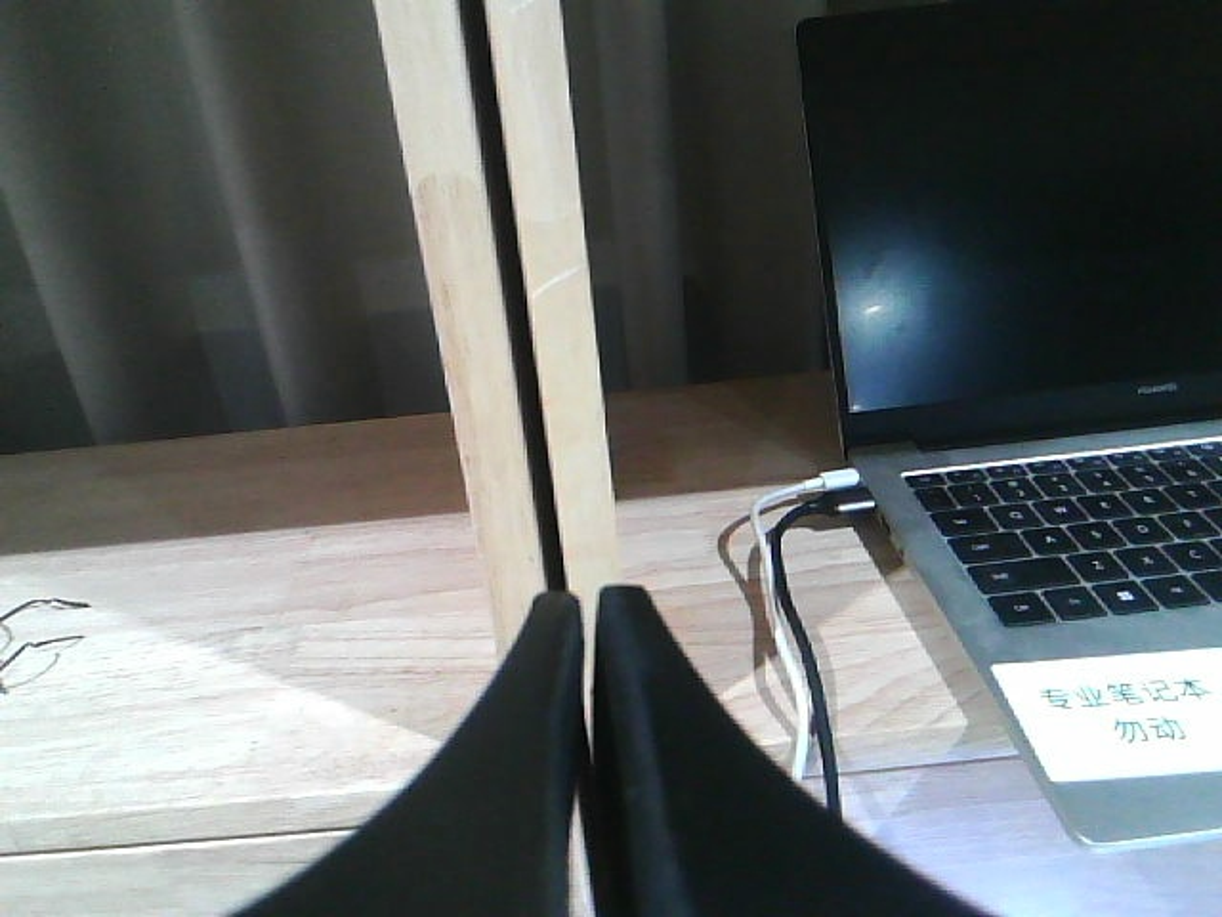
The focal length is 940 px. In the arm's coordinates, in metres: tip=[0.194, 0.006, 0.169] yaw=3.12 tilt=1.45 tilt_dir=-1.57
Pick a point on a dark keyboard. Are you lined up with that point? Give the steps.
Dark keyboard: pixel (1100, 533)
Spot straight below the gripper: below the image
Error right in the image ≈ 0.190 m
Error up in the image ≈ 0.222 m
Image right, in the arm's axes = (cos(yaw), sin(yaw)) = (cos(3.12), sin(3.12)) = (-1.000, 0.022)
Image up, in the arm's axes = (-sin(yaw), cos(yaw)) = (-0.022, -1.000)
Move = error right * image right + error up * image up = 0.190 * (-1.000, 0.022) + 0.222 * (-0.022, -1.000) = (-0.195, -0.218) m
New position = tip + move = (0.194, 0.006) + (-0.195, -0.218) = (-0.001, -0.212) m
Length of the move = sqrt((-0.195)^2 + (-0.218)^2) = 0.292 m
Lined up (within 0.02 m)? 0.292 >= 0.02, so no
